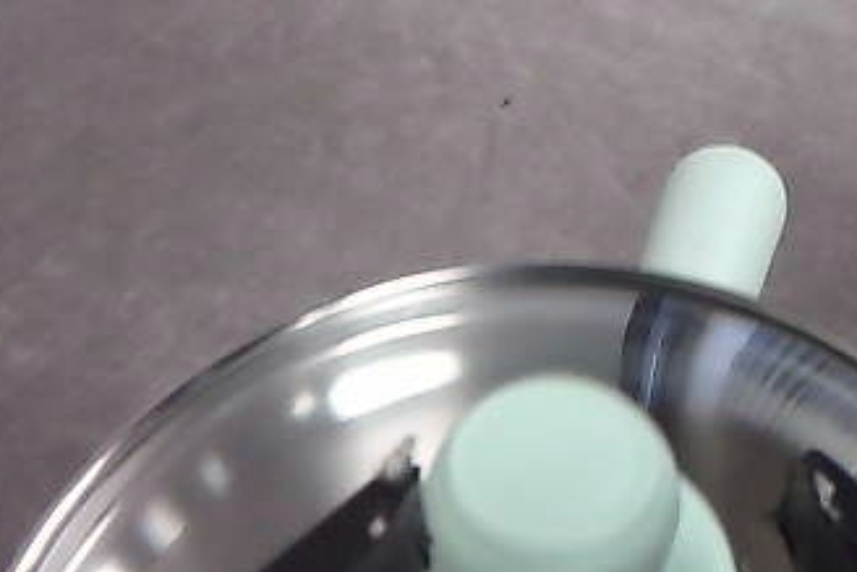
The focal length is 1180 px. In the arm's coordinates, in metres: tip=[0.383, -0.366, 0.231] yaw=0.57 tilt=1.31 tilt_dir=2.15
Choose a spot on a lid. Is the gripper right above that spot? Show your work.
Lid: at (288, 424)
Spot straight below the gripper: (611, 524)
Error right in the image ≈ -0.060 m
Error up in the image ≈ 0.061 m
Image right, in the arm's axes = (cos(yaw), sin(yaw)) = (cos(0.57), sin(0.57)) = (0.842, 0.540)
Image up, in the arm's axes = (-sin(yaw), cos(yaw)) = (-0.540, 0.842)
Move = error right × image right + error up × image up = -0.060 × (0.842, 0.540) + 0.061 × (-0.540, 0.842) = (-0.083, 0.019) m
Target = tip + move = (0.383, -0.366) + (-0.083, 0.019) = (0.300, -0.347) m
Distance to move = √((-0.083)² + 0.019²) = 0.085 m
Lined up (within 0.02 m)? 0.085 ≥ 0.02, so no
